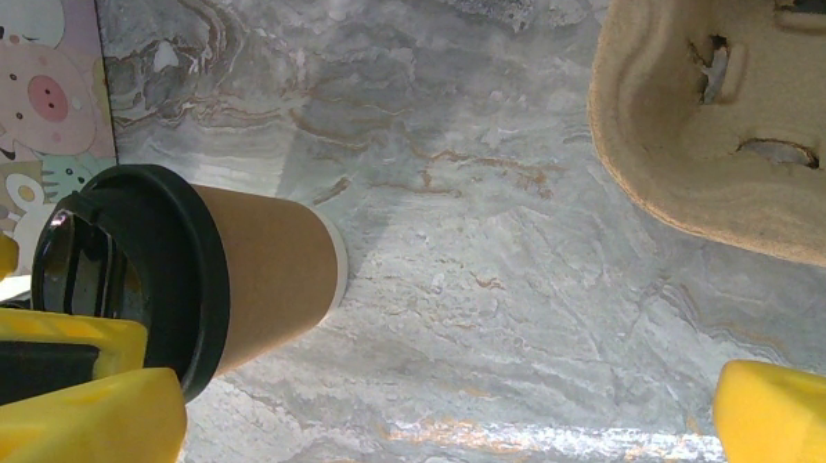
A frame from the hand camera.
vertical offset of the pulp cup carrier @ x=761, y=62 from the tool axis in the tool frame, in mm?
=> Up 35 millimeters
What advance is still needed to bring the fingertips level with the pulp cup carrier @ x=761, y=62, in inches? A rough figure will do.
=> ~4 inches
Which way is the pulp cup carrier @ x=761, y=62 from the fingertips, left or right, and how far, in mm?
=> Right 99 millimeters
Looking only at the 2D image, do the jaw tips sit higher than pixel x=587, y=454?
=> Yes
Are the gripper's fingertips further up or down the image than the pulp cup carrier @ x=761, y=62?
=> Down
